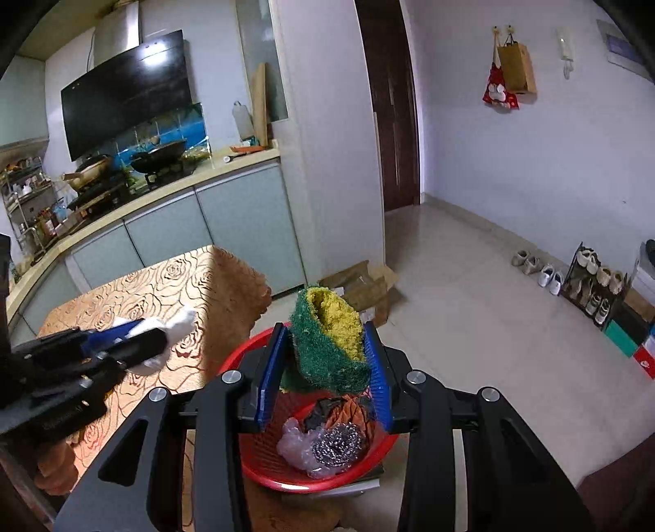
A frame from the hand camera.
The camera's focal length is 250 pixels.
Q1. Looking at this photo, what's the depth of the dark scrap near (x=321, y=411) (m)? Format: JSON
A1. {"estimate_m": 0.308}

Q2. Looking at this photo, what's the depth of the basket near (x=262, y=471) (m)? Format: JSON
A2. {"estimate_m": 0.177}

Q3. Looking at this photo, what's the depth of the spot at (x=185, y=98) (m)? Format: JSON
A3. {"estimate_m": 1.003}

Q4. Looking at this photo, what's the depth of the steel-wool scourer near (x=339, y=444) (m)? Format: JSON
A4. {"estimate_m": 0.253}

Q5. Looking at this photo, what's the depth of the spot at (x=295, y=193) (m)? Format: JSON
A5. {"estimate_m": 0.983}

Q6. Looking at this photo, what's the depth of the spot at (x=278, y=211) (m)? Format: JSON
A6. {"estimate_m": 1.122}

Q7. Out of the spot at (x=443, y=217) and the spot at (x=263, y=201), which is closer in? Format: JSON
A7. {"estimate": "spot at (x=263, y=201)"}

